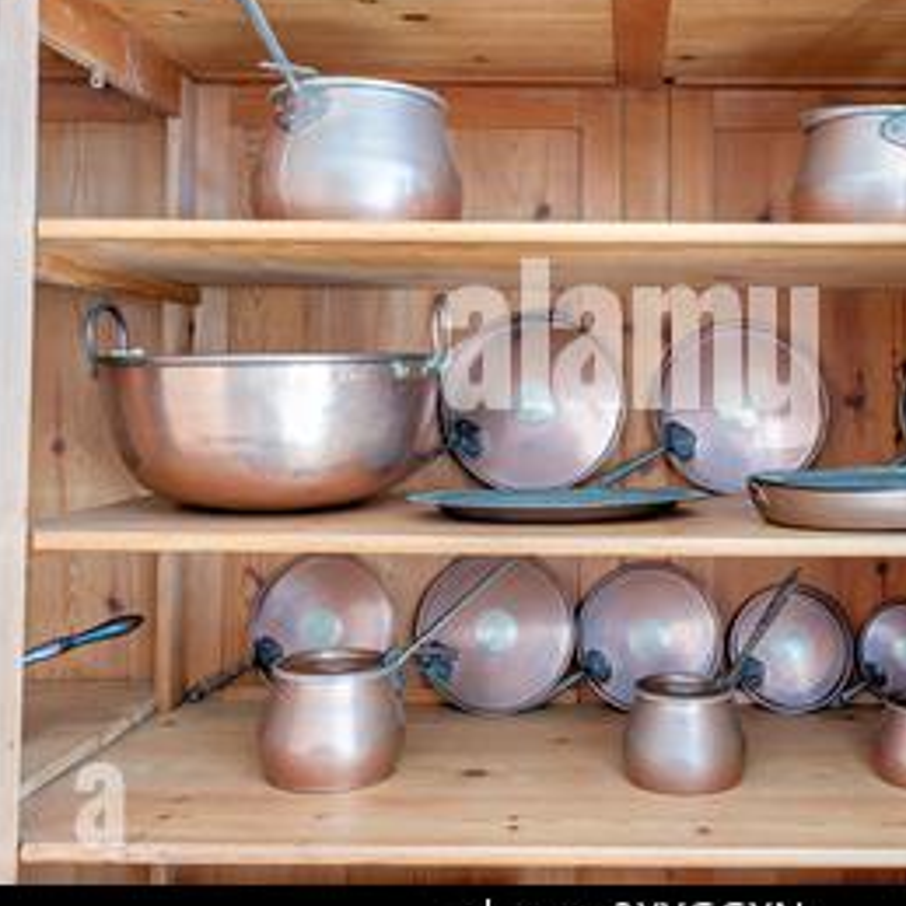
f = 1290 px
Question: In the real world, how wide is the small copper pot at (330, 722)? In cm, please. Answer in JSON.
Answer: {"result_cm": 17.1}

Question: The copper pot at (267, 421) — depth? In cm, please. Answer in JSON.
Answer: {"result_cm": 134.9}

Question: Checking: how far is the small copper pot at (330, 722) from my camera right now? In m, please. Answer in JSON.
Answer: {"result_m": 1.420}

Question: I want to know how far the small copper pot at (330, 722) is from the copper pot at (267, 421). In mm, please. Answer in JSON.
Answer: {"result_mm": 343}

